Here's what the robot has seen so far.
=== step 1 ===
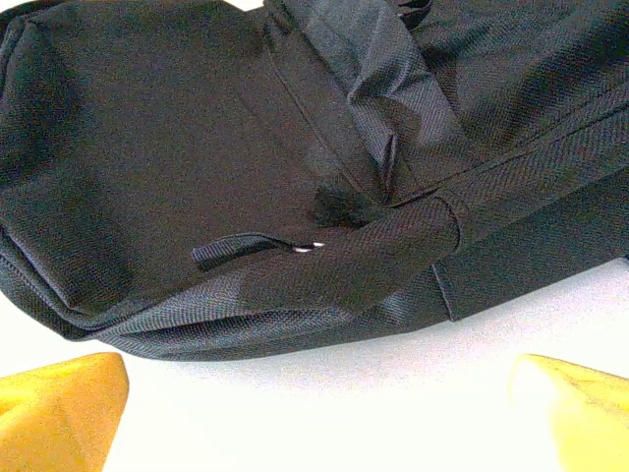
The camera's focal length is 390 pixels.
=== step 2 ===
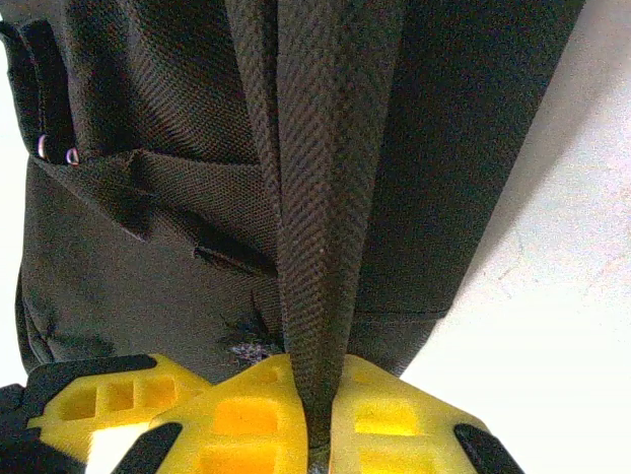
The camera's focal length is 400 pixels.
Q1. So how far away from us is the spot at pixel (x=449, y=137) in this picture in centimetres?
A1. approx. 10 centimeters

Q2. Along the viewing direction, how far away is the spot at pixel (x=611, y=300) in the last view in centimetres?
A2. approx. 9 centimeters

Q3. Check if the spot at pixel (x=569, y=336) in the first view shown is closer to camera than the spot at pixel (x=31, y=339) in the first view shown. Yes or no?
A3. yes

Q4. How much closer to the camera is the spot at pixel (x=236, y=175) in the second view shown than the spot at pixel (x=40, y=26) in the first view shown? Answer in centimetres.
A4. 10 centimeters

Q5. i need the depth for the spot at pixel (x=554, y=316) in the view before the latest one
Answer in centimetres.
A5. approx. 16 centimeters

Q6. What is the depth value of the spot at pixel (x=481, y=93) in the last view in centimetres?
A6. approx. 9 centimeters

